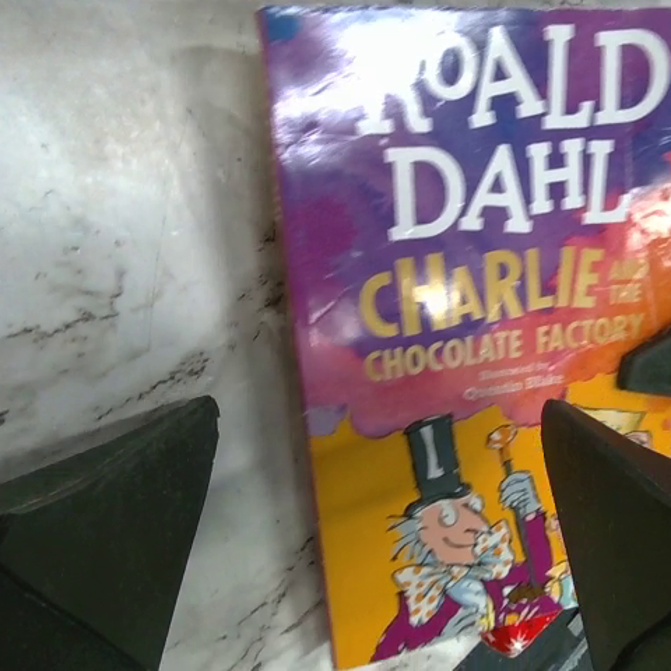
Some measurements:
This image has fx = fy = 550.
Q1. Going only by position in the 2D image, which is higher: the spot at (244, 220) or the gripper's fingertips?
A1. the spot at (244, 220)

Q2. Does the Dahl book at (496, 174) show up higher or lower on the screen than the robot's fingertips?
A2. higher

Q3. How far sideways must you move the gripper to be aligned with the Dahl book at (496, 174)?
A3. right: 1.3 inches

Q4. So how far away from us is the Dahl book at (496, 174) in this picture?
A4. 5.9 inches

